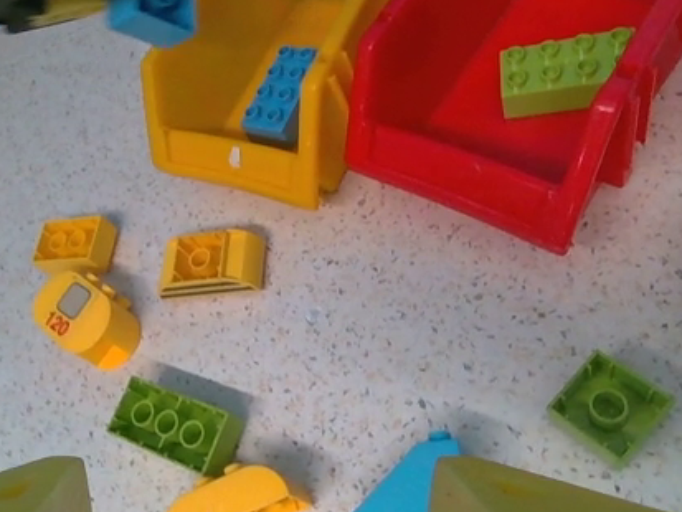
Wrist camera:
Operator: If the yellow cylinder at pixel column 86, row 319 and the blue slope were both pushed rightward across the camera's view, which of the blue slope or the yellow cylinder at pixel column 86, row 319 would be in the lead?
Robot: the blue slope
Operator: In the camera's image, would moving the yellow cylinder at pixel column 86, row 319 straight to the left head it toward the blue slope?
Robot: no
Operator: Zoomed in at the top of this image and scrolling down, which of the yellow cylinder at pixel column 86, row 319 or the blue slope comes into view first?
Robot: the yellow cylinder
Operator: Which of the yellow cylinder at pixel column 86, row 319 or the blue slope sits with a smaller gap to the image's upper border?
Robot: the yellow cylinder
